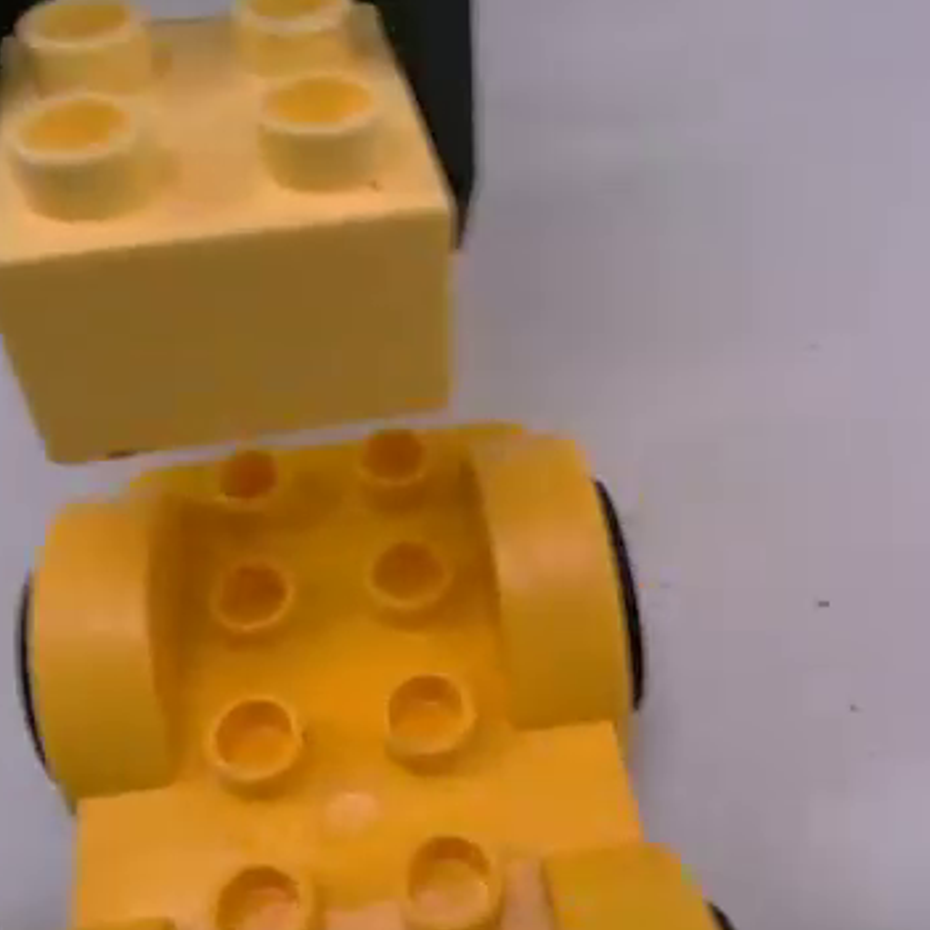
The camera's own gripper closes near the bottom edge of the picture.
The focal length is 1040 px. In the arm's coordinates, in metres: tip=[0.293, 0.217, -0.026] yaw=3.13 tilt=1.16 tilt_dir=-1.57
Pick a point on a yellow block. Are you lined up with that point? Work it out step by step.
Yellow block: at (215, 332)
Where the gripper would land if lowered straight down: (479, 896)
Gap right in the picture ≈ -0.017 m
Gap up in the picture ≈ 0.024 m
Picture right, in the arm's axes = (cos(yaw), sin(yaw)) = (cos(3.13), sin(3.13)) = (-1.000, 0.012)
Picture up, in the arm's axes = (-sin(yaw), cos(yaw)) = (-0.012, -1.000)
Move = gap right × picture right + gap up × picture up = -0.017 × (-1.000, 0.012) + 0.024 × (-0.012, -1.000) = (0.017, -0.024) m
New position = tip + move = (0.293, 0.217) + (0.017, -0.024) = (0.310, 0.193) m
Length of the move = √(0.017² + (-0.024)²) = 0.029 m
Lined up (within 0.02 m)? 0.029 ≥ 0.02, so no
